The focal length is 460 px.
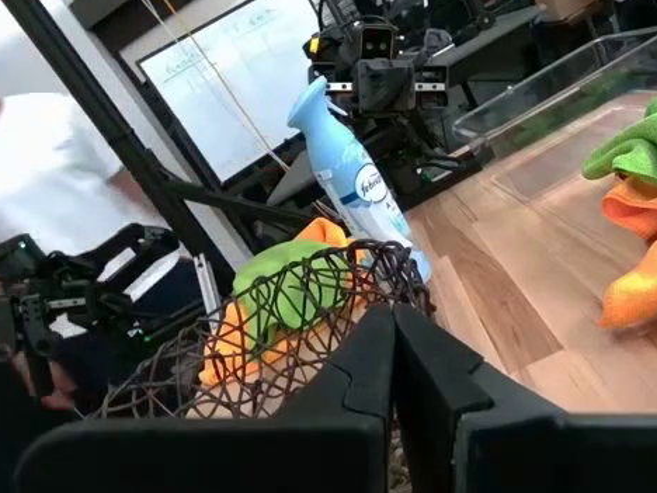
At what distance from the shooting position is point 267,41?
317.7 cm

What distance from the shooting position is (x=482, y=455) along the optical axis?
0.165 feet

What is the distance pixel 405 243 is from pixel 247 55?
3.075 meters

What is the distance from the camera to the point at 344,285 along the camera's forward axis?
16.87 inches

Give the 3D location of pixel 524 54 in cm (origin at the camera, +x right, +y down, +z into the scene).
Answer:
(46.2, -45.3, 104.4)

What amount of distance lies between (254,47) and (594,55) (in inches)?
116.38

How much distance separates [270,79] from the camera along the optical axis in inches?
125.99

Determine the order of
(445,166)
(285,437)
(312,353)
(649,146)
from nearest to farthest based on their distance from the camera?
(285,437) → (649,146) → (312,353) → (445,166)

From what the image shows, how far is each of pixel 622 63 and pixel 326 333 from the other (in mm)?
449

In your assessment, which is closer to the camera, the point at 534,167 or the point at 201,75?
the point at 534,167

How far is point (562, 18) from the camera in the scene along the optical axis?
214.9 cm

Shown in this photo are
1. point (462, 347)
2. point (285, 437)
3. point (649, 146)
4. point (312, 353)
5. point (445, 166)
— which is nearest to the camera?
point (285, 437)

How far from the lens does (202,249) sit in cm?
80.0

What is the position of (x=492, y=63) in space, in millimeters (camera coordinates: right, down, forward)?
(374, -416, 1015)

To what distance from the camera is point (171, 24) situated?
135.92 inches

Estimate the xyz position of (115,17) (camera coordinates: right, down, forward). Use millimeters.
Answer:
(-1616, -1743, 3526)

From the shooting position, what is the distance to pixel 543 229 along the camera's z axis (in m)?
0.468

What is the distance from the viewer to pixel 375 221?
0.478 metres

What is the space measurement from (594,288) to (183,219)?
2.071ft

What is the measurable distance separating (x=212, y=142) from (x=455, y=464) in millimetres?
3404

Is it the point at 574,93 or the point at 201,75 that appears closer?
the point at 574,93

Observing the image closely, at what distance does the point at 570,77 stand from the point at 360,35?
0.945 ft

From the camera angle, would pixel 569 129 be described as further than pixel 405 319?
Yes
